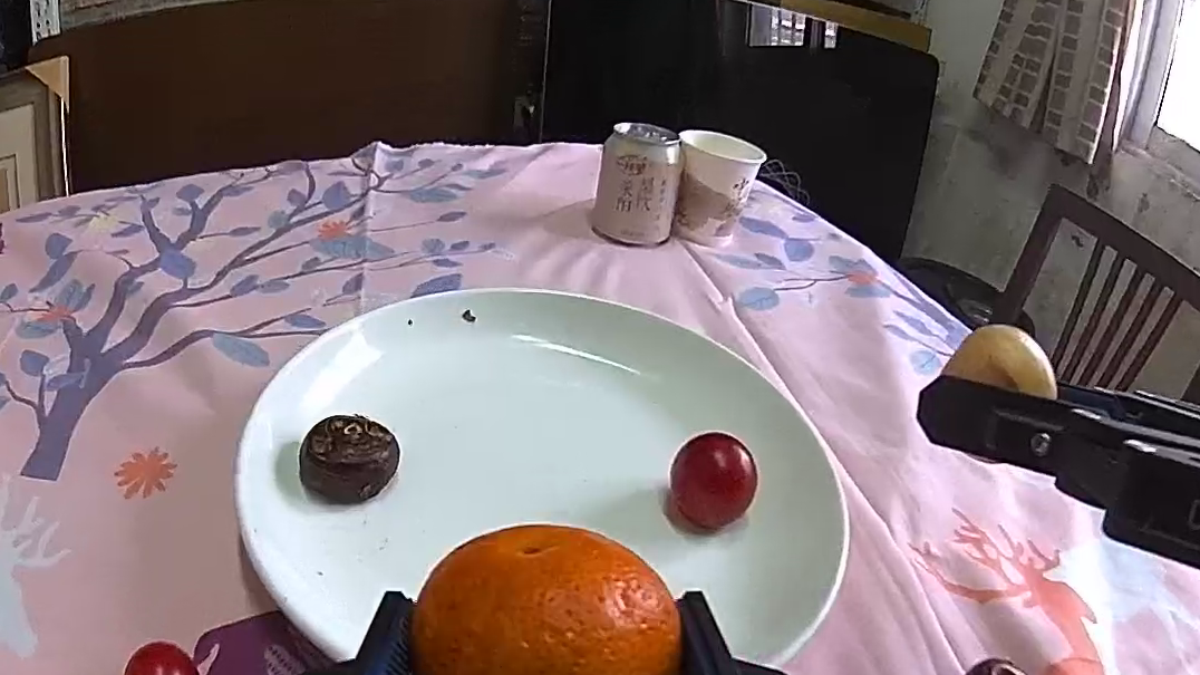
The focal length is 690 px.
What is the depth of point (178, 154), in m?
1.017
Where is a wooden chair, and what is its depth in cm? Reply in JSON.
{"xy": [1121, 309], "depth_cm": 67.5}
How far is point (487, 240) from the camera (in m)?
0.515
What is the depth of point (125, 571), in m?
0.245
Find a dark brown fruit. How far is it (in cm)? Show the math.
Pixel: (348, 457)
Endpoints: (299, 460), (399, 460)
Span in pixels = 399 - 299 = 100 px
True span ≈ 4.2 cm
Depth = focal length * true span / span in pixels = 690 * 4.2 / 100 = 29.0 cm
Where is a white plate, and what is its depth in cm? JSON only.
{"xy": [552, 387], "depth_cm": 36.1}
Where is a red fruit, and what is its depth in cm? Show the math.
Pixel: (710, 480)
Endpoints: (713, 432), (713, 534)
Span in pixels = 534 - 432 = 102 px
True span ≈ 4.4 cm
Depth = focal length * true span / span in pixels = 690 * 4.4 / 102 = 29.8 cm
